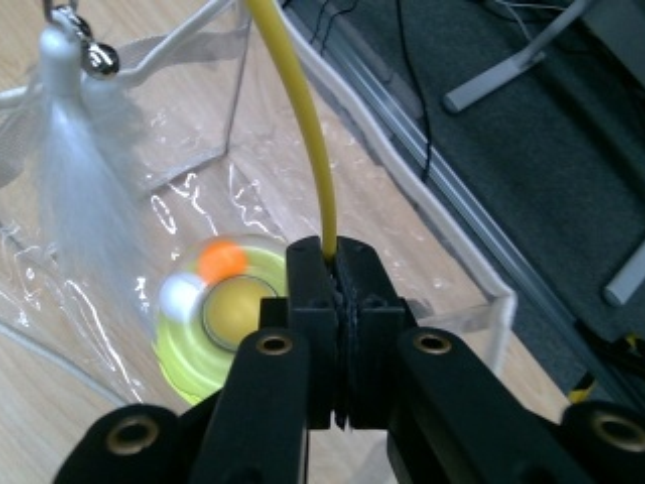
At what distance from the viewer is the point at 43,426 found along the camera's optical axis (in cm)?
31.5

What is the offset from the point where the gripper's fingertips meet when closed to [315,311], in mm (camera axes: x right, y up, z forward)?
(-2, -6, -31)

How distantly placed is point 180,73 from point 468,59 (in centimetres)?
133.3

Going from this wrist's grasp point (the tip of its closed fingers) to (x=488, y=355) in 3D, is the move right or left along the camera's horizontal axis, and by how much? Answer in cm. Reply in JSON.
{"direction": "right", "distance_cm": 7.9}

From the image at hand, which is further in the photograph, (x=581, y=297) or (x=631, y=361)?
(x=581, y=297)

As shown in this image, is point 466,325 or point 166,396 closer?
point 466,325

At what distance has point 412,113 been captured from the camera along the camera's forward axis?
54.19 inches

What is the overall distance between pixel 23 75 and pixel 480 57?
149.0 cm

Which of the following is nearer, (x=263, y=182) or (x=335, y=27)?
(x=263, y=182)

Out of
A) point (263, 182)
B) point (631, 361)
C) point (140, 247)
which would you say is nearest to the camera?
point (140, 247)

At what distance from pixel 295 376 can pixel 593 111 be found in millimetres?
1899

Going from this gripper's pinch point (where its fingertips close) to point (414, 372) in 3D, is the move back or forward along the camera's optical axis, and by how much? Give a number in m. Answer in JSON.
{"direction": "back", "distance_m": 0.046}

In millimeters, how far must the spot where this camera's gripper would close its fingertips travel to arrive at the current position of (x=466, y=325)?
163

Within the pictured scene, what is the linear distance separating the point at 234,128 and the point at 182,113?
0.174 ft

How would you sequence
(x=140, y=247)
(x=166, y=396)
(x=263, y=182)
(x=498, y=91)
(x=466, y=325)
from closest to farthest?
(x=466, y=325), (x=166, y=396), (x=140, y=247), (x=263, y=182), (x=498, y=91)

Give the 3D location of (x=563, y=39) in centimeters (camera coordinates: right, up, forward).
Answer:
(89.7, 75.9, 169.4)

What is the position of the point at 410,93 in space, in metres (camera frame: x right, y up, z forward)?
(0.274, 0.467, 1.401)

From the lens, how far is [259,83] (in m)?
0.46

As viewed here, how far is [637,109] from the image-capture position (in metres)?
1.70

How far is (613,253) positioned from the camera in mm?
1455

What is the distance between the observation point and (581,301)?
1.36m

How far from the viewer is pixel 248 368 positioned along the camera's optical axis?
2.60 inches

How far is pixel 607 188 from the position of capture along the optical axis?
60.27 inches

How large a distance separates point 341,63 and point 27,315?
1.22 meters

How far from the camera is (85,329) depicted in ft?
1.13

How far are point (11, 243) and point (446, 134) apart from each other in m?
1.27

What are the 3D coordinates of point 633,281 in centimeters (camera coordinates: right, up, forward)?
(95.0, -12.0, 140.4)
